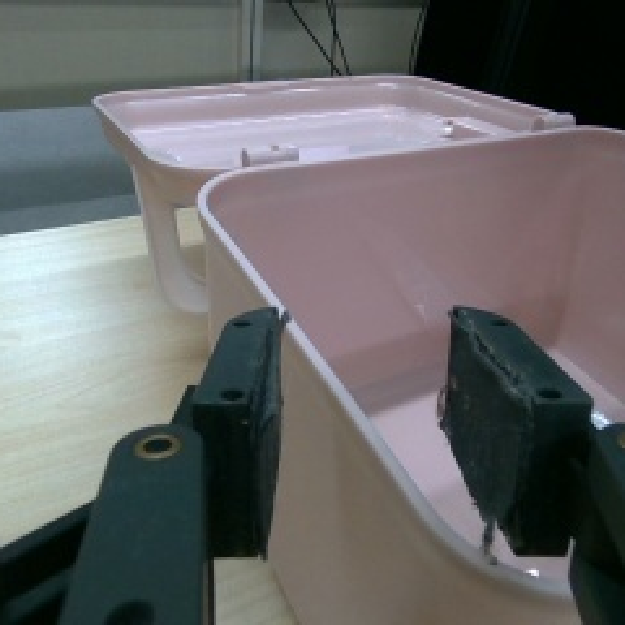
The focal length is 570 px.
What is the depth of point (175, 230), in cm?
25.6
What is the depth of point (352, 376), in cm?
27.6
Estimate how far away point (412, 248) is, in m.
0.247
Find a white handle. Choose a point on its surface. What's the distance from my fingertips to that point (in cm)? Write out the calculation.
Where the fingertips would meet: pixel (371, 345), depth ≈ 11.2 cm
White handle: pixel (180, 282), depth ≈ 27.1 cm
Ahead = object depth − fingertip depth = 27.1 − 11.2 = 15.9 cm
Right of the fingertips ≈ -7.7 cm
Down from the fingertips ≈ -2.1 cm
Total distance = √(ahead² + right² + down²) = √(15.9² + (-7.7)² + (-2.1)²) = 17.8 cm
